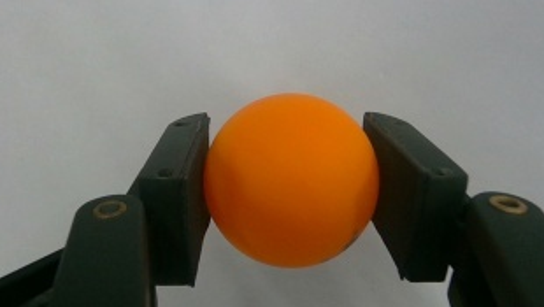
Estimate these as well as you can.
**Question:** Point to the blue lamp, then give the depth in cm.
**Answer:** This image doesn't seem to have a blue lamp in it.

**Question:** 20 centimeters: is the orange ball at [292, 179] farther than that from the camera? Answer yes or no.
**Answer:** no

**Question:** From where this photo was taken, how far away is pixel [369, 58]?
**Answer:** It's roughly 14.6 centimeters from the lens.

